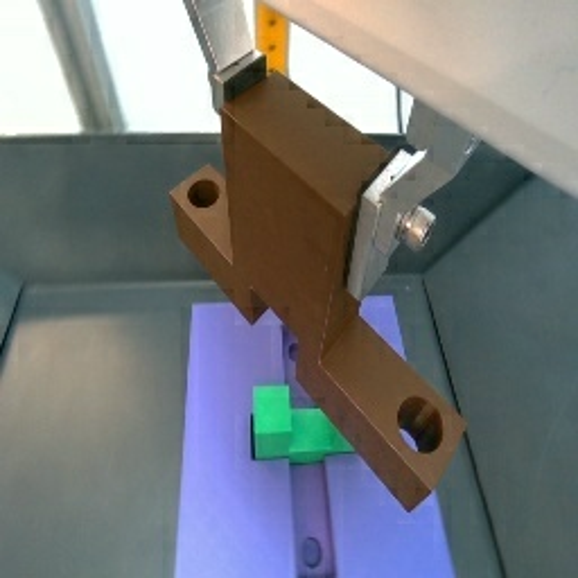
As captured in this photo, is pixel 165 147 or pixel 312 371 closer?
pixel 312 371

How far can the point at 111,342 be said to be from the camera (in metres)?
0.424

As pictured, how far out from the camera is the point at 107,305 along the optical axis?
44.5 cm

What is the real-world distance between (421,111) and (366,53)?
0.024 meters

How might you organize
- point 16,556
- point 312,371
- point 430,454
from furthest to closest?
1. point 16,556
2. point 312,371
3. point 430,454

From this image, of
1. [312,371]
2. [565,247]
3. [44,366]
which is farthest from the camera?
[44,366]

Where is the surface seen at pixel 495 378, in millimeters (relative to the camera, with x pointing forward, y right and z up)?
(386, 235, -74)

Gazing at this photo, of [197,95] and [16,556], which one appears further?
[197,95]

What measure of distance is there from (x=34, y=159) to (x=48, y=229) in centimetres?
7.2

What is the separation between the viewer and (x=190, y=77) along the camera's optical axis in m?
0.420

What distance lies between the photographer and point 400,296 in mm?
478

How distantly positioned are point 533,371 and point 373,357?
0.295 metres

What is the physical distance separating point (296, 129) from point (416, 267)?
40.7 cm

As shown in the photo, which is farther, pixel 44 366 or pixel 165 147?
pixel 44 366

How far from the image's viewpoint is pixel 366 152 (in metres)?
0.122

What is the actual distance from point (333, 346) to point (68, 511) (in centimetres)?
32.5

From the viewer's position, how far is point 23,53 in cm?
36.5

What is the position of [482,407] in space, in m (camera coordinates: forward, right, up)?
(0.389, 0.222, -0.099)

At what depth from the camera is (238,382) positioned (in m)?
0.355

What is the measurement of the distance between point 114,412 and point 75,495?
0.069 meters

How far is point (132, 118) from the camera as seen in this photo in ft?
1.443

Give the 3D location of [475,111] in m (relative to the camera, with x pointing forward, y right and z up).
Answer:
(0.066, 0.037, 0.025)

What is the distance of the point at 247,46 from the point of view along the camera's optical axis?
13.6cm
